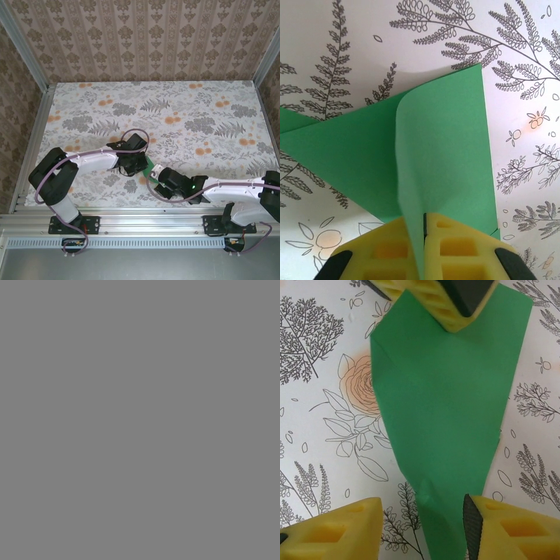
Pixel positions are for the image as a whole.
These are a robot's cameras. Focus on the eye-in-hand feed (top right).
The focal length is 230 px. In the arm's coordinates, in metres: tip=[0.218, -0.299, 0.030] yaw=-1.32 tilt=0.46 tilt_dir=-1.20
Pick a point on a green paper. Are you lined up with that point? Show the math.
Green paper: pixel (446, 134)
Where the gripper would land: (415, 213)
Gap right in the picture ≈ 0.019 m
Gap up in the picture ≈ 0.031 m
Picture right, in the arm's axes = (cos(yaw), sin(yaw)) = (cos(-1.32), sin(-1.32)) = (0.248, -0.969)
Picture up, in the arm's axes = (-sin(yaw), cos(yaw)) = (0.969, 0.248)
Move = gap right · picture right + gap up · picture up = 0.019 · (0.248, -0.969) + 0.031 · (0.969, 0.248) = (0.035, -0.011) m
Goal = tip + move = (0.218, -0.299) + (0.035, -0.011) = (0.253, -0.310) m
Length of the move = √(0.035² + (-0.011)²) = 0.037 m
Lined up (within 0.02 m)? 0.037 ≥ 0.02, so no
